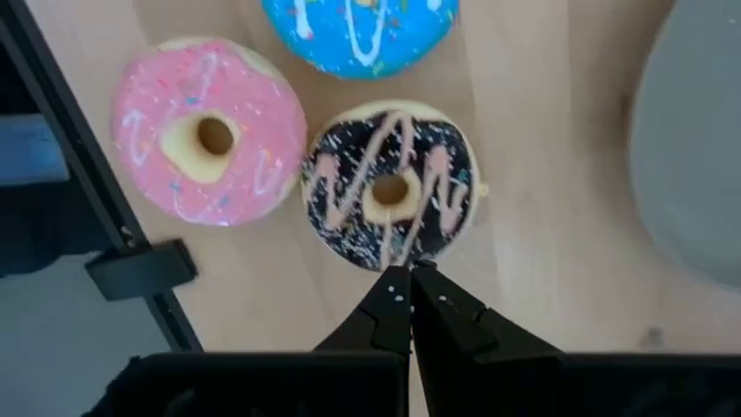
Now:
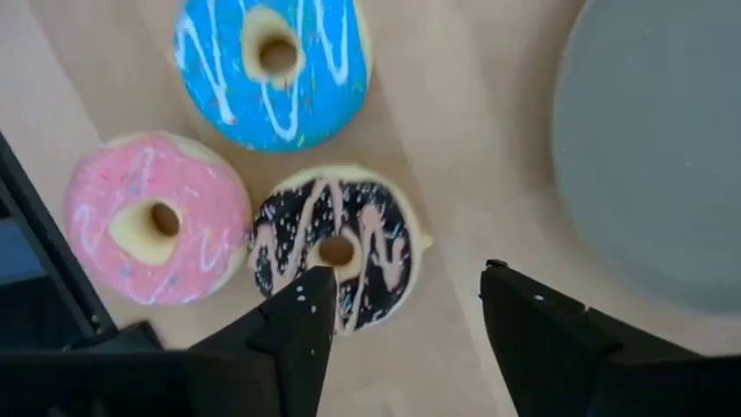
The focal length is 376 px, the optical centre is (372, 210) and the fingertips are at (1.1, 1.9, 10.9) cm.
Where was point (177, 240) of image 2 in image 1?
[231, 159]
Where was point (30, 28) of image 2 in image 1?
out of view
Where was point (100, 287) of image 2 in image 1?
[136, 200]
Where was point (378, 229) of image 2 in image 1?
[443, 172]
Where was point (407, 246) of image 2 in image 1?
[469, 193]
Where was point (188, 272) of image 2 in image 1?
[240, 194]
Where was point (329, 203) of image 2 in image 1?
[399, 139]
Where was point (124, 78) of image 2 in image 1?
out of view
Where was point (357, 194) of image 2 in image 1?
[429, 133]
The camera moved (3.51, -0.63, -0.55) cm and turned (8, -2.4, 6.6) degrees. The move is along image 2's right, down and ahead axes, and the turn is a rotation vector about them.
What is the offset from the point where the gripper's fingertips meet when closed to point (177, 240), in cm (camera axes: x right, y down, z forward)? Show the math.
Match in image 1: (231, 159)
Lens distortion: small
With the camera's turn undone = (231, 159) rotated by (-8, 2.4, -6.6) degrees = (248, 227)
Parallax in x = 248 − 177 = 71 px
Pixels from centre = 248 − 372 = -124 px
Depth = (focal length × move right − pixels from centre × move ahead) ÷ parallax = (376 × 3.51 − (-124) × (-0.55)) ÷ 71 = (1319.76 − 68.2) ÷ 71 = 1251.56 ÷ 71 = 17.6 cm
Right of the camera = (x − centre x) × depth ÷ focal length = (177 − 372) × 17.6 ÷ 376 = -9.1 cm
Down from the camera = (y − centre y) × depth ÷ focal length = (240 − 210) × 17.6 ÷ 376 = 1.4 cm
From the fingertips = (right, down, depth) − fingertips = (-9.1, 1.4, 17.6) − (1.1, 1.9, 10.9) = (-10.2, -0.5, 6.7) cm
Between the fingers? no
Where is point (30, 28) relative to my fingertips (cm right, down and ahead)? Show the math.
Match in image 1: out of view, so can't triangulate
Estimated depth ≈ 18.0 cm
Right of the camera ≈ -16.6 cm
Down from the camera ≈ -8.8 cm
From the fingertips = (right, down, depth) − fingertips = (-16.6, -8.8, 18.0) − (1.1, 1.9, 10.9) = (-17.7, -10.7, 7.1) cm
Between the fingers? no
